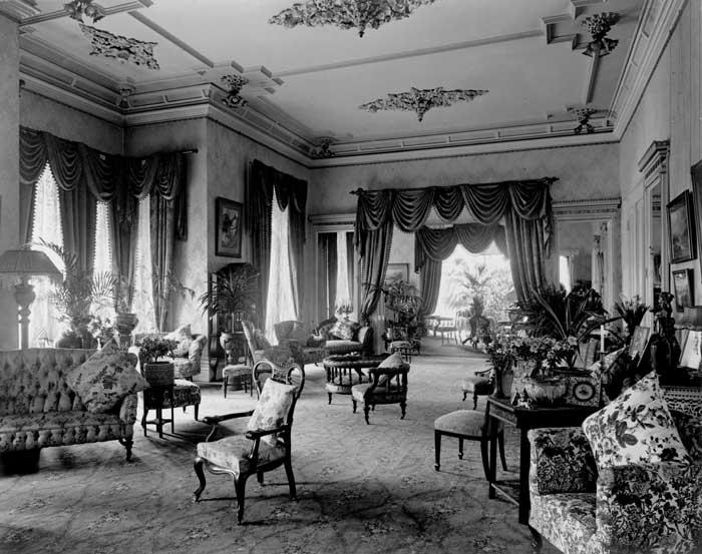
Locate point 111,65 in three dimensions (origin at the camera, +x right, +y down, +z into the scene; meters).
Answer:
(-3.15, -2.79, 7.38)

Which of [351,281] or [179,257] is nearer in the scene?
[179,257]

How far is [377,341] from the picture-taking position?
11.6 meters

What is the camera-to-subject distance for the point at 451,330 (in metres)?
15.3

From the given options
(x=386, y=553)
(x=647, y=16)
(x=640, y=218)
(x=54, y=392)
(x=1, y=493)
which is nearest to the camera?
(x=386, y=553)

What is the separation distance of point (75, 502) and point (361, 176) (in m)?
8.63

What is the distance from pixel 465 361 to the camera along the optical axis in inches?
476

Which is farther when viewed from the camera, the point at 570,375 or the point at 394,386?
the point at 394,386

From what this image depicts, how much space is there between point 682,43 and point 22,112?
7302 millimetres

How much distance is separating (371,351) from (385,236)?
7.48 ft

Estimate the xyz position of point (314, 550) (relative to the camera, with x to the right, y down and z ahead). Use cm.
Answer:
(-20, 153, 312)

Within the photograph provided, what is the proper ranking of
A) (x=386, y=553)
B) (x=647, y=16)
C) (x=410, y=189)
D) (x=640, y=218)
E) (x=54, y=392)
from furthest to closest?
(x=410, y=189)
(x=640, y=218)
(x=647, y=16)
(x=54, y=392)
(x=386, y=553)

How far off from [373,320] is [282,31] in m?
6.40

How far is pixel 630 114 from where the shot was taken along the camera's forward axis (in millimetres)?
8312

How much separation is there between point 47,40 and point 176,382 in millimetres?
4307

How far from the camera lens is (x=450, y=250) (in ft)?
51.5

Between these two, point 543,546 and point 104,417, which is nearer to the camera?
point 543,546

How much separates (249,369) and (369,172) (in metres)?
5.29

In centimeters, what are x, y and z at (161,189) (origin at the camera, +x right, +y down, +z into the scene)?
(-285, -132, 845)

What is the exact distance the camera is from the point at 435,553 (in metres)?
3.08

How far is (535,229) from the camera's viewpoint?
10086 millimetres

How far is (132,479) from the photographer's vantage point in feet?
14.0

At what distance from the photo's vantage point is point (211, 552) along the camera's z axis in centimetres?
308
